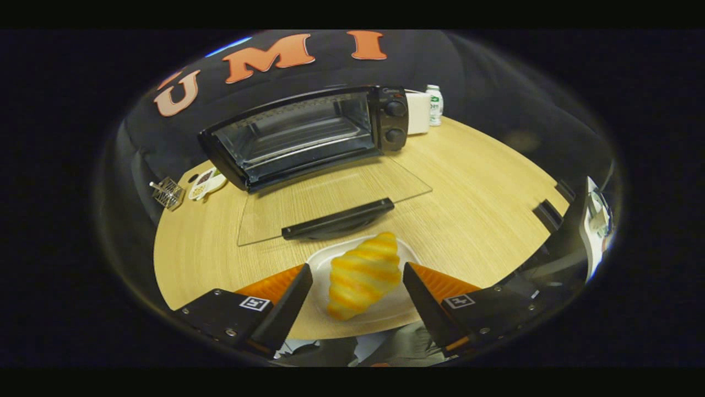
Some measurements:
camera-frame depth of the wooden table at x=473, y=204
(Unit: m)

0.281 m

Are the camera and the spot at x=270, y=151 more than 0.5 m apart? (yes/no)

No

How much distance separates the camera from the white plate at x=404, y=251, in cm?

22.2 cm

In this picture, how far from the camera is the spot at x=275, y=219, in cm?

29.0 cm

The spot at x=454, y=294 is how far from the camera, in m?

0.085 m

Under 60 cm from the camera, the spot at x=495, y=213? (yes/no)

Yes

